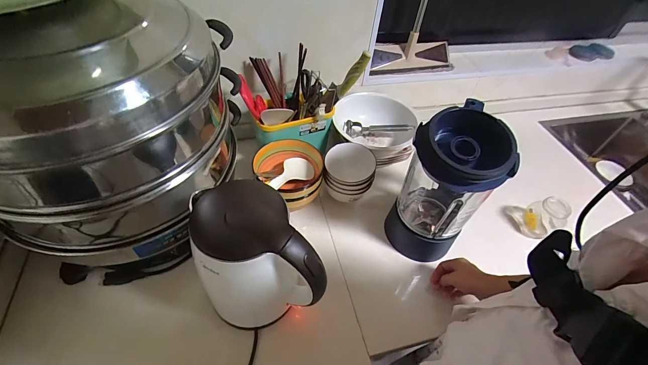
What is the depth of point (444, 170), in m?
0.53
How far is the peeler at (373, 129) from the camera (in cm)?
81.6
